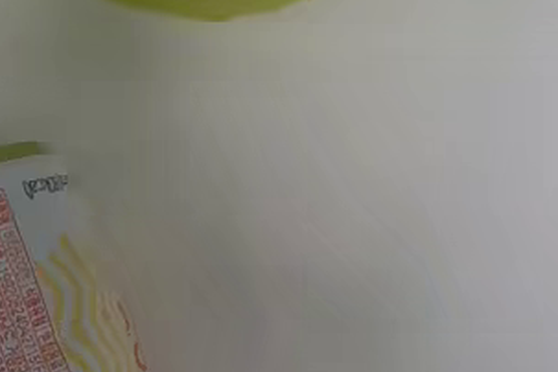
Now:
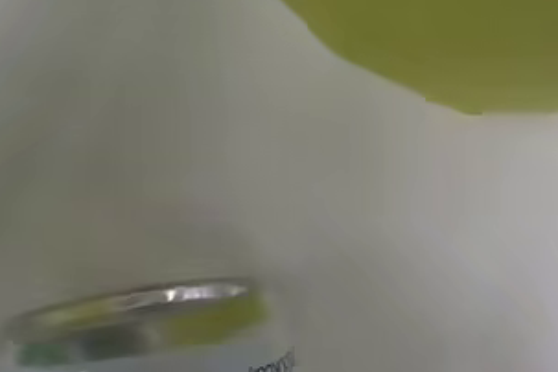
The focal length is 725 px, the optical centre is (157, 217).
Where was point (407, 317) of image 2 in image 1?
[198, 176]
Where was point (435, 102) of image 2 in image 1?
[187, 19]
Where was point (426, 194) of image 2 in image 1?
[194, 86]
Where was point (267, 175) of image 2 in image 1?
[70, 93]
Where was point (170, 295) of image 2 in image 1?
hidden
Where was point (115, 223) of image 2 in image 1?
out of view
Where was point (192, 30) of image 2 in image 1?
out of view
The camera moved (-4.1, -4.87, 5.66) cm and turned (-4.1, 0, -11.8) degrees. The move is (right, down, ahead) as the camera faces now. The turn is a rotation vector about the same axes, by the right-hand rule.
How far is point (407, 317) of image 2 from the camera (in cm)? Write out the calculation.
In image 1: (198, 176)
Lens distortion: small
Corrected for the turn = (198, 176) rotated by (4.1, 0, 11.8) degrees = (211, 133)
Parallax in x = 211 - 407 = -196 px
Pixels from centre = 211 - 157 = 54 px
Depth = (focal length * move right - pixels from centre * move ahead) / parallax = (725 * (-4.1) - 54 * 5.66) / (-196) = (-2972.5 - 305.64) / (-196) = -3278.14 / (-196) = 16.7 cm
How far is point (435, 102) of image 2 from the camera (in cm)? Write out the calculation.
In image 1: (187, 19)
Lens distortion: small
Corrected for the turn = (187, 19) rotated by (4.1, 0, 11.8) degrees = (234, -27)
Parallax in x = 234 - 435 = -201 px
Pixels from centre = 234 - 157 = 77 px
Depth = (focal length * move right - pixels from centre * move ahead) / parallax = (725 * (-4.1) - 77 * 5.66) / (-201) = (-2972.5 - 435.82) / (-201) = -3408.32 / (-201) = 17.0 cm
